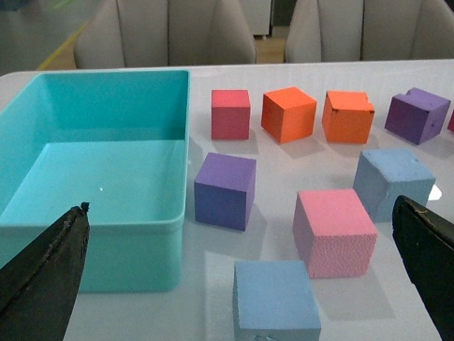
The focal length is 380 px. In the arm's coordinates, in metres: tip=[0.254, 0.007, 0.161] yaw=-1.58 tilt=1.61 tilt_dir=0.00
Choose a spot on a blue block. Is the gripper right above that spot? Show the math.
Blue block: pixel (274, 301)
Spot straight below the gripper: below the picture
Error right in the picture ≈ 0.055 m
Error up in the picture ≈ 0.108 m
Picture right, in the arm's axes = (cos(yaw), sin(yaw)) = (cos(-1.58), sin(-1.58)) = (-0.009, -1.000)
Picture up, in the arm's axes = (-sin(yaw), cos(yaw)) = (1.000, -0.009)
Move = error right × picture right + error up × picture up = 0.055 × (-0.009, -1.000) + 0.108 × (1.000, -0.009) = (0.108, -0.056) m
Goal = tip + move = (0.254, 0.007) + (0.108, -0.056) = (0.362, -0.049) m
Distance to move = √(0.108² + (-0.056)²) = 0.122 m
Lined up (within 0.02 m)? 0.122 ≥ 0.02, so no
